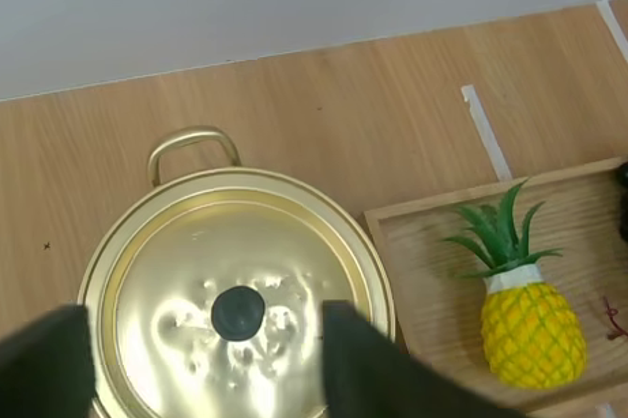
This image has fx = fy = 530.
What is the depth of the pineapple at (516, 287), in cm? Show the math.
True size ≈ 11.7 cm
Endpoints: (489, 206), (550, 387)
Size in the image = √((550 − 489)² + (387 − 206)²) = 191 px
Distance = focal length × true size ÷ size in the image = 530 × 11.7 ÷ 191 = 32.5 cm
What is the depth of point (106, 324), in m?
0.280
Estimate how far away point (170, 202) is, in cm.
30.2
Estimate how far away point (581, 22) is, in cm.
47.5
